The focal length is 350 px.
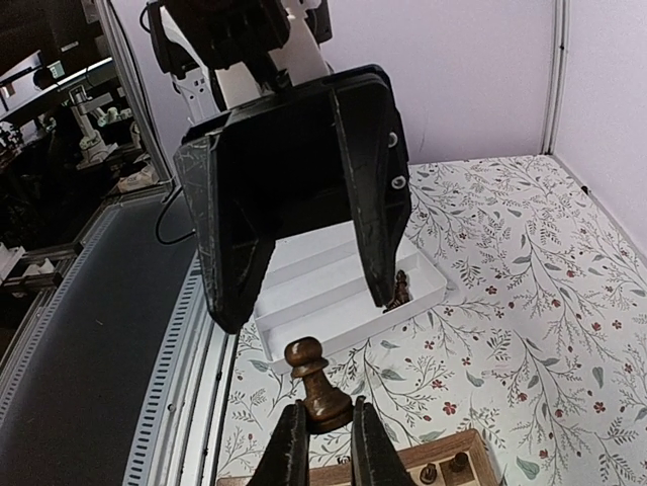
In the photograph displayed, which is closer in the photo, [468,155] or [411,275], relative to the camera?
[411,275]

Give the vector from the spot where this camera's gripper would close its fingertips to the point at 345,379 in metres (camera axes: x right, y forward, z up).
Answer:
(0.024, 0.315, -0.122)

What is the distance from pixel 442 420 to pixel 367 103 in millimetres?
361

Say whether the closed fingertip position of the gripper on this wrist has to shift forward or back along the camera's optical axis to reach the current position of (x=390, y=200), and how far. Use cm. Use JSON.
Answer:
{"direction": "forward", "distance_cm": 5.3}

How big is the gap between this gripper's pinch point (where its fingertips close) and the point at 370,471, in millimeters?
35

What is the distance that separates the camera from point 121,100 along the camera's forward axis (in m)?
1.16

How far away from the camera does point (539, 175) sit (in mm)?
673

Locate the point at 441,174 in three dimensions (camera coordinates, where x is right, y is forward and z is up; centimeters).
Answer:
(25.7, 72.4, 14.5)

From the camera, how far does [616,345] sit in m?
0.35

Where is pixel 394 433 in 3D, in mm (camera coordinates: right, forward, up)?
(79, 343, -219)

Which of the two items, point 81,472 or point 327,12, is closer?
point 327,12

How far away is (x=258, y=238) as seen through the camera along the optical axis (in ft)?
0.50

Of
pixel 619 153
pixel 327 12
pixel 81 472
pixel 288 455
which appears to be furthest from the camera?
pixel 619 153

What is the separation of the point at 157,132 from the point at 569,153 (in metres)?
1.03

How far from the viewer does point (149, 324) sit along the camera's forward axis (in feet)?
1.71

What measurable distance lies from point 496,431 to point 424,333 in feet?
0.54

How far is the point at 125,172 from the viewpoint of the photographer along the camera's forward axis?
3.697 feet

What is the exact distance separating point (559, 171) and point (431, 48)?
413 millimetres

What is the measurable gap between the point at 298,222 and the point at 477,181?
631 mm

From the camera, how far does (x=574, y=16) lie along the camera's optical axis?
1.690 ft

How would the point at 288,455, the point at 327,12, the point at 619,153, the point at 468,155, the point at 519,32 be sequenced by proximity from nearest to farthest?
the point at 288,455 < the point at 327,12 < the point at 619,153 < the point at 519,32 < the point at 468,155

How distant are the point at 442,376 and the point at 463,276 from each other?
0.567 feet

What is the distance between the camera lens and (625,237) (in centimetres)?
48.5

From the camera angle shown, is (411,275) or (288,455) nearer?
(288,455)

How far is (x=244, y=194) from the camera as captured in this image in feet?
0.48

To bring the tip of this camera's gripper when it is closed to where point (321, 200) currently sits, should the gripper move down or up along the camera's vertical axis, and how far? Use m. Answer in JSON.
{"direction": "up", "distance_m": 0.071}

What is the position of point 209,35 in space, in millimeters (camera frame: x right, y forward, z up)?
(-42, 106, 74)
